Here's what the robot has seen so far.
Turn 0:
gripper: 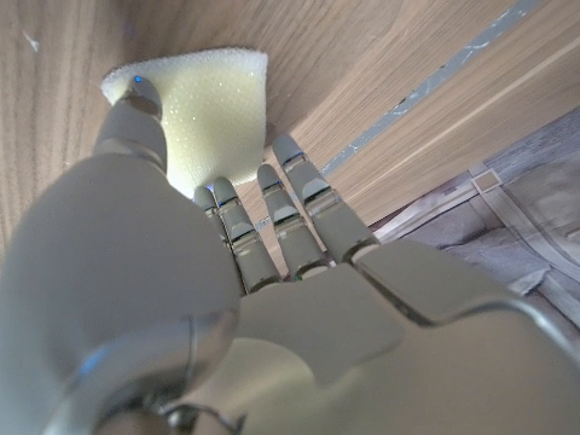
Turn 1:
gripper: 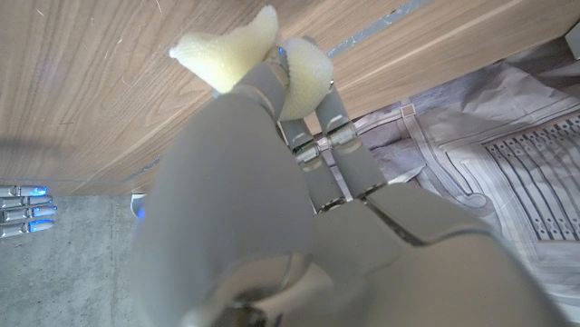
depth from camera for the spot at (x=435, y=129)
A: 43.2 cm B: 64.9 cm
A: 43.2 cm

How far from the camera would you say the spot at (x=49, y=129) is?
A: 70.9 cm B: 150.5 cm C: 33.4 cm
C: 33.4 cm

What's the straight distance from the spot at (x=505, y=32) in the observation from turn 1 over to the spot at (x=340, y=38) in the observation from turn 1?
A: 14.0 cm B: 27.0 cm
B: 27.0 cm

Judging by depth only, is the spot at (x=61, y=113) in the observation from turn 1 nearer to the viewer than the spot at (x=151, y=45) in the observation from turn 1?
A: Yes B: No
B: No

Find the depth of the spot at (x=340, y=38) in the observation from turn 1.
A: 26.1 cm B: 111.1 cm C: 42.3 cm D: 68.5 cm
A: 26.1 cm

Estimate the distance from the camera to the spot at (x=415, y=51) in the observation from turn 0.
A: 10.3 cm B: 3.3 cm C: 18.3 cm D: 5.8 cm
C: 18.3 cm

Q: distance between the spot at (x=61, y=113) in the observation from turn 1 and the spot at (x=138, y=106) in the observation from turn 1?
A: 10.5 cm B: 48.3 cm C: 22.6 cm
A: 10.5 cm

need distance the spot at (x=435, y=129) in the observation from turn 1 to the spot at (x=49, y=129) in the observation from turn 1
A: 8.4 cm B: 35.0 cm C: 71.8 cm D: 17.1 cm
C: 71.8 cm

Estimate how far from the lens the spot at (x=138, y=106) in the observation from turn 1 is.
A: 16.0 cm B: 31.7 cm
B: 31.7 cm

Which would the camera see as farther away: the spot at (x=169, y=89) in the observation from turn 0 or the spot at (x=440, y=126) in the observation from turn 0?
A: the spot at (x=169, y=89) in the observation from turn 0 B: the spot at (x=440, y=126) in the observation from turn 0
B: the spot at (x=440, y=126) in the observation from turn 0

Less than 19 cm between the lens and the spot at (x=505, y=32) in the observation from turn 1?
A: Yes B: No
B: No

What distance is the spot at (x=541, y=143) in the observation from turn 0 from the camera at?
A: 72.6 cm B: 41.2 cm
B: 41.2 cm

